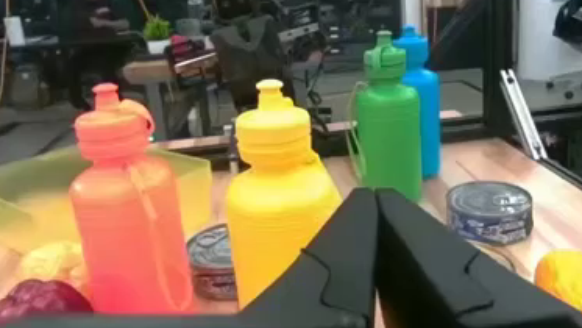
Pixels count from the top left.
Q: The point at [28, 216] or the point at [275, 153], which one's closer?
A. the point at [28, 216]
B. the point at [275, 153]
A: B. the point at [275, 153]
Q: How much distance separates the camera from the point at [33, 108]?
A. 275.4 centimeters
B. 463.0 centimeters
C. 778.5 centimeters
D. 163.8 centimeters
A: B. 463.0 centimeters
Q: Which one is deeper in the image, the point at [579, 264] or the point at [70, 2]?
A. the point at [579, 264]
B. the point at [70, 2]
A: B. the point at [70, 2]
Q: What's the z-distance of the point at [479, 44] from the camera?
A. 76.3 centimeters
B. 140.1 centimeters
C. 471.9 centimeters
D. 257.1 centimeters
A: A. 76.3 centimeters
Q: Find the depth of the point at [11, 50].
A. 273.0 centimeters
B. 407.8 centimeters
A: B. 407.8 centimeters
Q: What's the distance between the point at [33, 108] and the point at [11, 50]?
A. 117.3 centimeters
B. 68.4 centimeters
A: B. 68.4 centimeters
